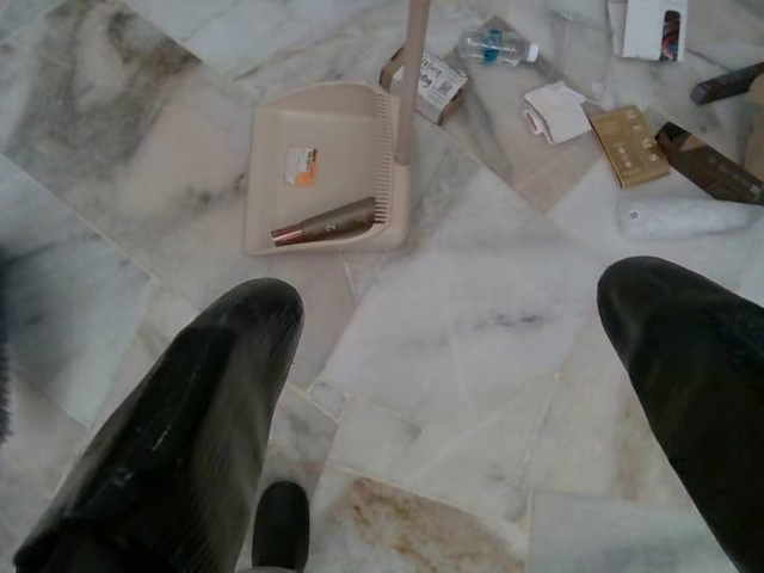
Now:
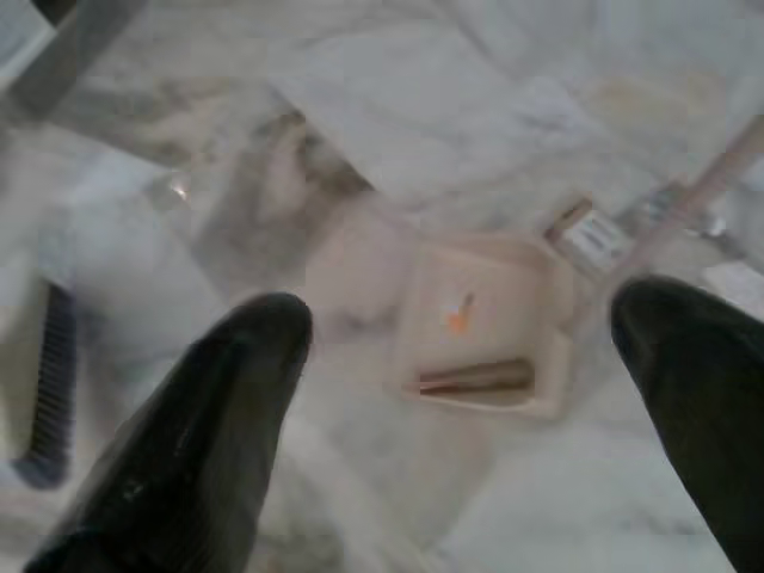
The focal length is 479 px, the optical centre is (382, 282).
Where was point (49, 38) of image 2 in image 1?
out of view
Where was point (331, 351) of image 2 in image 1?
[183, 227]
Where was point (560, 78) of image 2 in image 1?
out of view
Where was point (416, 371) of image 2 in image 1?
[270, 229]
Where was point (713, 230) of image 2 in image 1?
[529, 57]
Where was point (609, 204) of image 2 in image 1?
[436, 45]
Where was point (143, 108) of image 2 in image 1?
out of view
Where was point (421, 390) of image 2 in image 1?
[277, 243]
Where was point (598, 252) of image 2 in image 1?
[428, 88]
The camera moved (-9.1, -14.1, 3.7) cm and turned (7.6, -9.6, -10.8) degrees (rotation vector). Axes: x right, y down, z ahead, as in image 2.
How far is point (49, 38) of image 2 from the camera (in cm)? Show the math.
Match in image 1: out of view, so can't triangulate
Estimated depth ≈ 87.4 cm
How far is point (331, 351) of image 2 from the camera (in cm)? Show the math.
Match in image 1: (183, 227)
Lens distortion: small
With the camera's turn undone = (183, 227) rotated by (-7.6, 9.6, 10.8) degrees = (280, 265)
Disparity in y = 265 - 351 = -86 px
Pixels from centre = 265 - 282 = -17 px
Depth = (focal length × move down - pixels from centre × move ahead) / disparity = (479 × (-14.1) - (-17) × 3.7) / (-86) = (-6753.9 - (-62.9)) / (-86) = -6691 / (-86) = 77.8 cm
